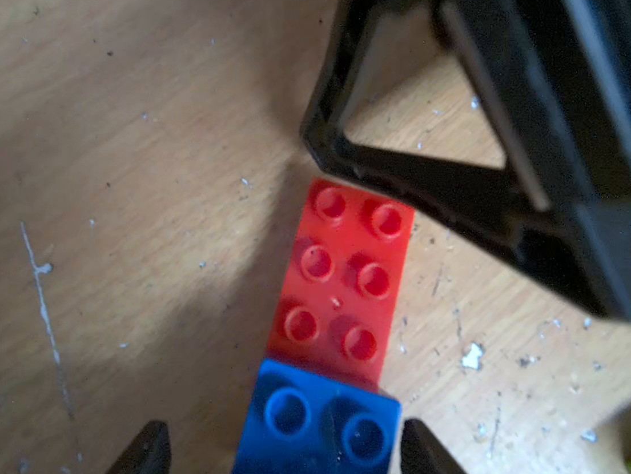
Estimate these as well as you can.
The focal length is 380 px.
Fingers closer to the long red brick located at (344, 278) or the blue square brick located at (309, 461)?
the blue square brick
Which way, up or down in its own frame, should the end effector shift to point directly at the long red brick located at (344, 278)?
up
